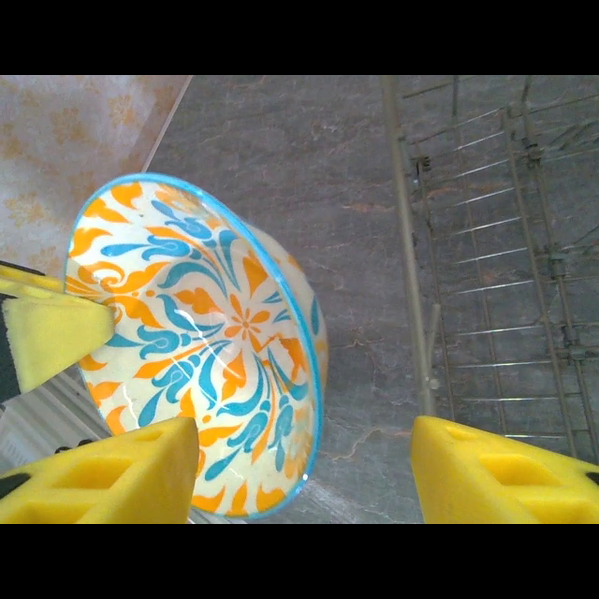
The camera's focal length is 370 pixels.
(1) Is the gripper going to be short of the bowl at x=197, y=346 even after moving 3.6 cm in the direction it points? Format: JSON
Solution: {"estimate": true}
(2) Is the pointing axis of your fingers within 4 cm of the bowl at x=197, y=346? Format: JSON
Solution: {"estimate": false}
